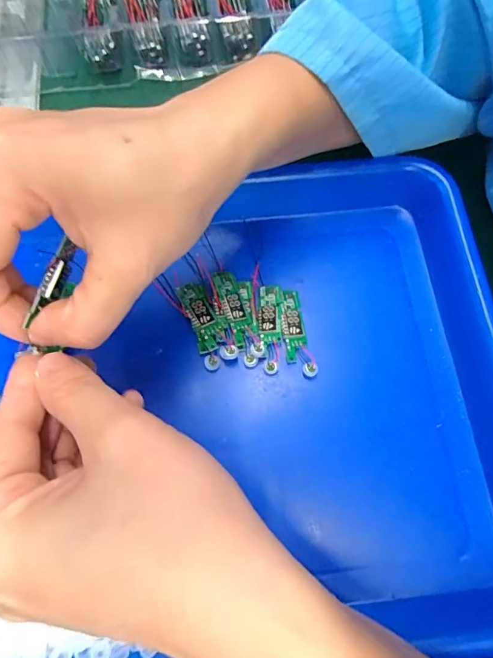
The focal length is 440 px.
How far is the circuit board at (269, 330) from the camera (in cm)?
24.1
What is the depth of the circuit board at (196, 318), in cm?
23.9
